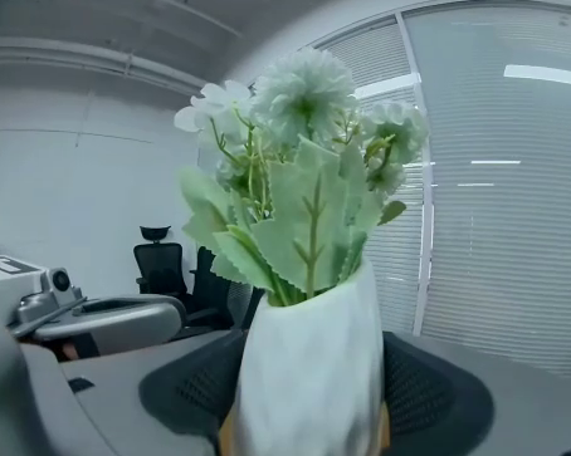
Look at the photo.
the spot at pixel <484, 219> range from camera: 458mm
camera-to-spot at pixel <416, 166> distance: 637mm
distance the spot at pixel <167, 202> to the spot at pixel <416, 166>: 2328mm
